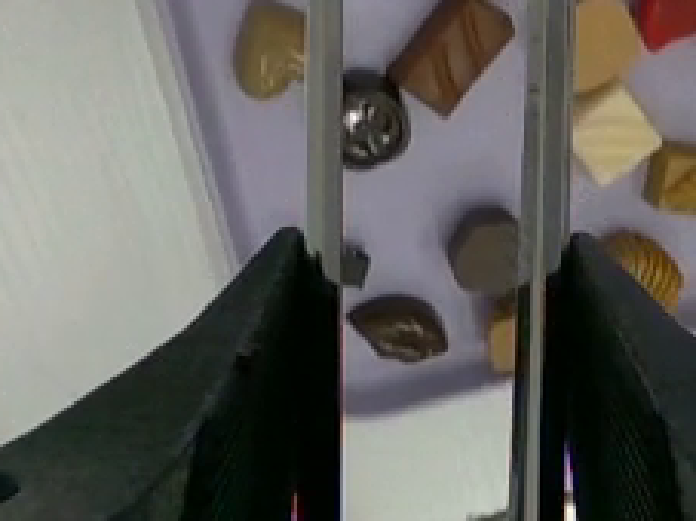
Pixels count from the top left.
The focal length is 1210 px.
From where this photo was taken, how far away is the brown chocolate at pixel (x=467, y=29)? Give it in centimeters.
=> 34 centimeters or so.
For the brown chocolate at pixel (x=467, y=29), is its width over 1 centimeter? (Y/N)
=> Y
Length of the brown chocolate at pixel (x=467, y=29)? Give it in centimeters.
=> 3 centimeters, roughly.
